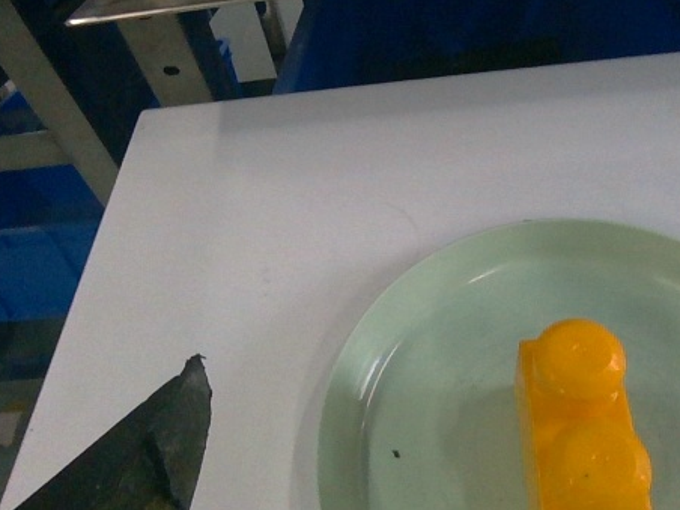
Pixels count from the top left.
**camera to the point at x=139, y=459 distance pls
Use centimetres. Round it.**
8

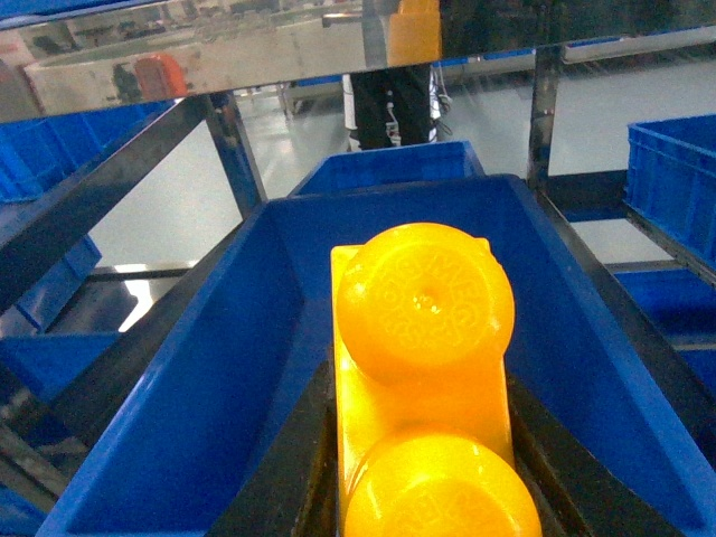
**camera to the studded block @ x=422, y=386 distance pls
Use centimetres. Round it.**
7

